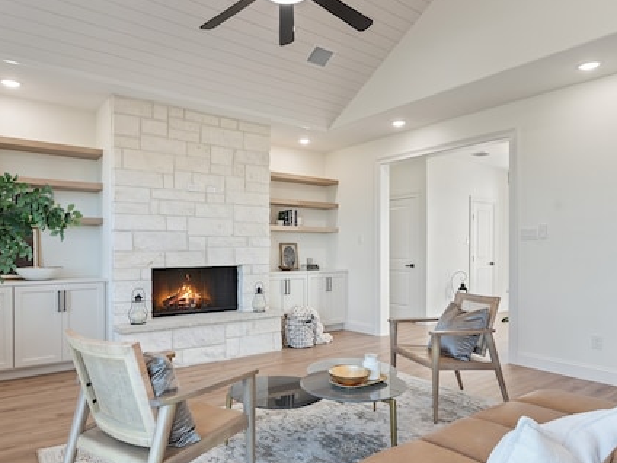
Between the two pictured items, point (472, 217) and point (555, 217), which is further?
point (472, 217)

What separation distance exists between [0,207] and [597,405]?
2779 mm

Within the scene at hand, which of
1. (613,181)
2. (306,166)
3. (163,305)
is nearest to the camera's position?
(613,181)

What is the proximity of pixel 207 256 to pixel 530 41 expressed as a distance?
3.63 meters

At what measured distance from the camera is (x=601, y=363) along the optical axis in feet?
13.0

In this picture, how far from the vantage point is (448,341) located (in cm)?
329

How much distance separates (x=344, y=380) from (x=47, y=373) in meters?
3.21

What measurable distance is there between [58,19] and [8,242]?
7.87 ft

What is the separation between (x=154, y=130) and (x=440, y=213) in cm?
463

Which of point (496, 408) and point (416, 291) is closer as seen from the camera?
point (496, 408)

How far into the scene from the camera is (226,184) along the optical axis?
5.11 meters

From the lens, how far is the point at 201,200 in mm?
4917

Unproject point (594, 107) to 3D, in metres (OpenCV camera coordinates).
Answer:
(2.51, -1.09, 4.08)

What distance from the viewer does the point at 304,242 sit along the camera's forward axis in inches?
265

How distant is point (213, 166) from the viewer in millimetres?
5015

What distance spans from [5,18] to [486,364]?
4.36 meters

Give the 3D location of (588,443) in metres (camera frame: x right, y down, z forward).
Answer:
(0.75, 0.57, 1.20)

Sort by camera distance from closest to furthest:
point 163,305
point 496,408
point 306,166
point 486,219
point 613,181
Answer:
1. point 496,408
2. point 613,181
3. point 163,305
4. point 306,166
5. point 486,219

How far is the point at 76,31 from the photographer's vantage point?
12.0 ft

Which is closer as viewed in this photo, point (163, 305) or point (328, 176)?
point (163, 305)

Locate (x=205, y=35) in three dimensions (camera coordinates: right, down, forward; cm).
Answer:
(-92, -174, 405)

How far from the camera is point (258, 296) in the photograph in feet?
17.0

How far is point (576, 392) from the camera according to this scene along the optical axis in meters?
3.66
